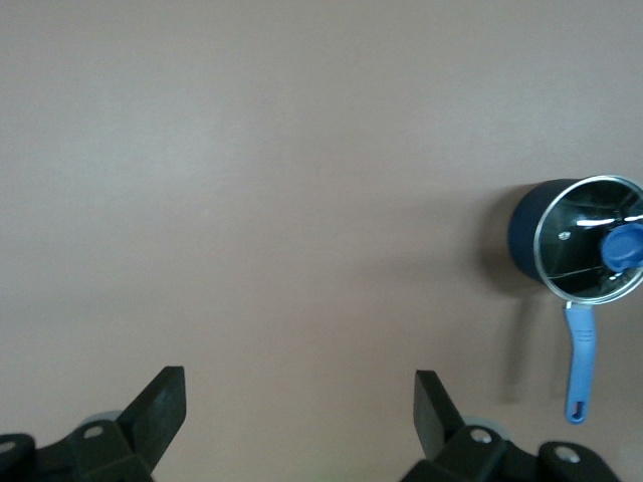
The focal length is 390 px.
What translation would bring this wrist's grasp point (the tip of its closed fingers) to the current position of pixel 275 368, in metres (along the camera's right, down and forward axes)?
(-0.066, 0.128, 0.440)

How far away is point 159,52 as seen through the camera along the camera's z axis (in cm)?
51.9

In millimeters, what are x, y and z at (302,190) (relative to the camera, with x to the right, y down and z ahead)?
(-31, -79, 559)

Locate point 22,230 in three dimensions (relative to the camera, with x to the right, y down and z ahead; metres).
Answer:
(-0.430, -0.021, 0.550)

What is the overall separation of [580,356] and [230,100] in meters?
0.597

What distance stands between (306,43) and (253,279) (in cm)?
33.9

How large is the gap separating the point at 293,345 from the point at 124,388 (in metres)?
0.271

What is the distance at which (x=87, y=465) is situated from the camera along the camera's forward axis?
8.9 cm

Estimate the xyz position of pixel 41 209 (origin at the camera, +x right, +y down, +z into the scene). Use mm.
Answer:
(-400, -51, 546)

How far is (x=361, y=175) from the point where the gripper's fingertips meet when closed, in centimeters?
43.3

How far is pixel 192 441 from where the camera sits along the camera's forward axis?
0.618 m

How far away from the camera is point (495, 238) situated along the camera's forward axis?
0.586 metres

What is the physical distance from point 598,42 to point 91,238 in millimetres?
772

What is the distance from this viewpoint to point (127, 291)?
0.572 m

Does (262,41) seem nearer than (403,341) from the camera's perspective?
Yes

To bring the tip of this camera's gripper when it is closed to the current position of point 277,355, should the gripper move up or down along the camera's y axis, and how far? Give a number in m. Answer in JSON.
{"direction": "down", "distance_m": 0.109}

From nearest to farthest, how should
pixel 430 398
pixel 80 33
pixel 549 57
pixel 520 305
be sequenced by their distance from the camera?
pixel 430 398 < pixel 80 33 < pixel 549 57 < pixel 520 305

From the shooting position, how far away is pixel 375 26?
20.76 inches

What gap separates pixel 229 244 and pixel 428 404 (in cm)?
47.4

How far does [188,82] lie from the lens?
527 millimetres

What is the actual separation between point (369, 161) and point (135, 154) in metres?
0.328

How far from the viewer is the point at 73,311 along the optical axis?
1.881 ft

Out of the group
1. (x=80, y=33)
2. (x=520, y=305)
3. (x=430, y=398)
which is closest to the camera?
(x=430, y=398)

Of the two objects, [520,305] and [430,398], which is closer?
[430,398]

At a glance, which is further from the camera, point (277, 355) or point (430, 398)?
point (277, 355)

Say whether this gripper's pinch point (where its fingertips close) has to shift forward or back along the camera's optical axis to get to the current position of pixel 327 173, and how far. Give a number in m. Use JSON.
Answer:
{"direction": "forward", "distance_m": 0.393}

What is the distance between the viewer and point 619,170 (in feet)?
1.893
